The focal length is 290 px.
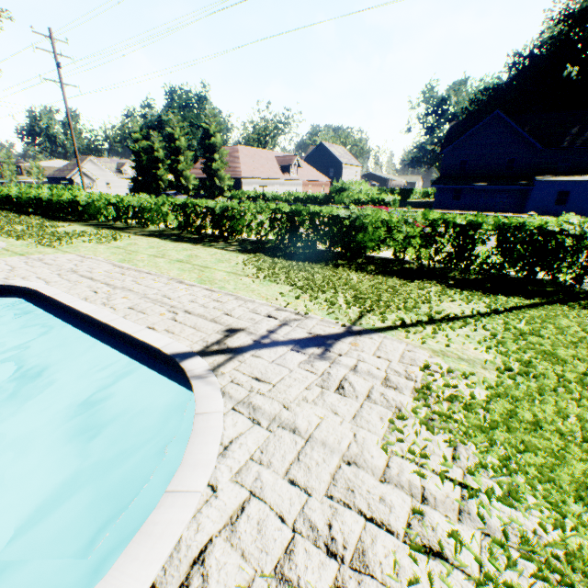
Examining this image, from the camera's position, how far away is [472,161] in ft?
122

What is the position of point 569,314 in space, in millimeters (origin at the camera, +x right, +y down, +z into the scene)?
(5766, 433, 6160)

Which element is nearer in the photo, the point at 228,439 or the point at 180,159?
the point at 228,439

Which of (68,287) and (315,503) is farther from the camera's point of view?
(68,287)

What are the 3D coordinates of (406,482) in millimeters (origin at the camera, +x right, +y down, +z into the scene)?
(1030, 1728, 2691)

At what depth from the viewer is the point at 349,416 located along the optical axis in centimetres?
346

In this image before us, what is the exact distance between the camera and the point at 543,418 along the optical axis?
3.37 metres

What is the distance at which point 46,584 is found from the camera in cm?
424

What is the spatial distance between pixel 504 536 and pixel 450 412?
1310 millimetres

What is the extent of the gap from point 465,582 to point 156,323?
5.46 metres

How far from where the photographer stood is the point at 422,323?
225 inches

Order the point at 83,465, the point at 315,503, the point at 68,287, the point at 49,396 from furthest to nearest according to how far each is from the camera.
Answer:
the point at 49,396 > the point at 68,287 > the point at 83,465 > the point at 315,503

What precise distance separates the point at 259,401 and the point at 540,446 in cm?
304

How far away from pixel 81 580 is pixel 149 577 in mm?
3897

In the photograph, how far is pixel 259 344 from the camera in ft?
16.3

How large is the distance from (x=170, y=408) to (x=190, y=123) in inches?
1989

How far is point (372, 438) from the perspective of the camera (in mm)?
3158

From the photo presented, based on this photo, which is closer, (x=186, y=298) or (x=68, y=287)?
(x=186, y=298)

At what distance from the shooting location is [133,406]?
6133 millimetres

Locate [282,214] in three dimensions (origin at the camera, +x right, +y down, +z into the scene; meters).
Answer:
(-0.46, -3.20, 11.82)

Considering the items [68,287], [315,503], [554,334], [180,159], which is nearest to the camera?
[315,503]

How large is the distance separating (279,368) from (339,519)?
2156 millimetres

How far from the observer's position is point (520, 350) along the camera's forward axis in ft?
15.8
